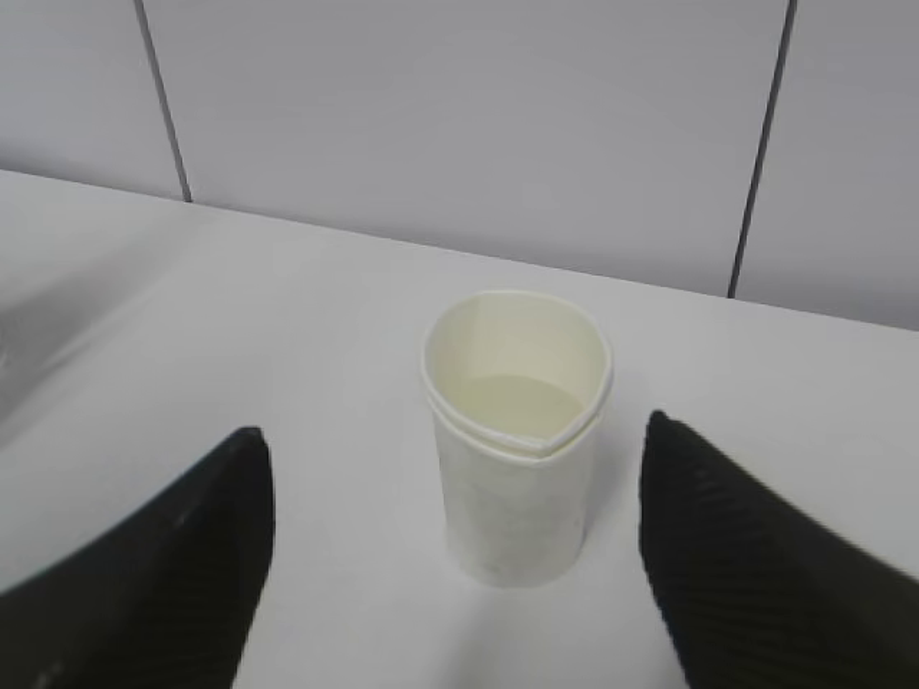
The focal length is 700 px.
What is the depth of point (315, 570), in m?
0.271
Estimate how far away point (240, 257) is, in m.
0.477
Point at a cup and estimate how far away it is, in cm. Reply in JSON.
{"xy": [516, 460], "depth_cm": 20.3}
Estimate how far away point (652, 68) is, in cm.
37.4
